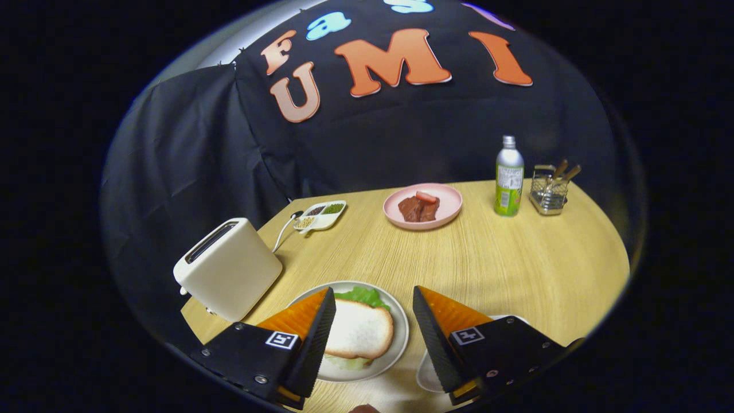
Between the spot at (447, 199) and the spot at (300, 307), which is nearer the lens? -> The spot at (300, 307).
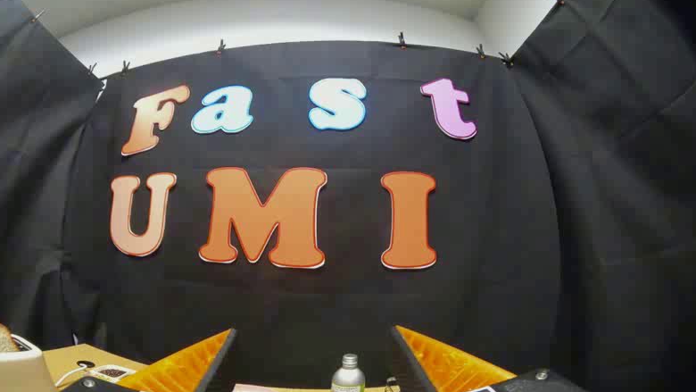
Between the spot at (478, 158) and the spot at (450, 58), which is nearer the lens? -> The spot at (478, 158).
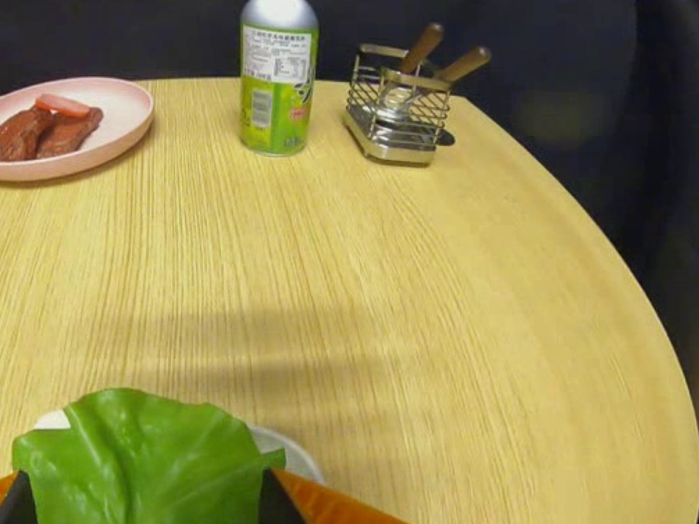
Between the spot at (156, 148) and the spot at (91, 64), which is nearer the lens? -> The spot at (156, 148).
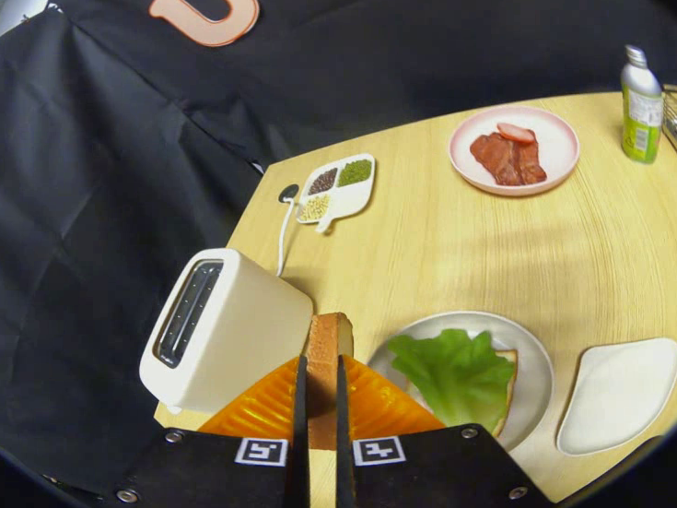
Between the spot at (502, 242) and the spot at (188, 109), which is nearer the lens? -> The spot at (502, 242).
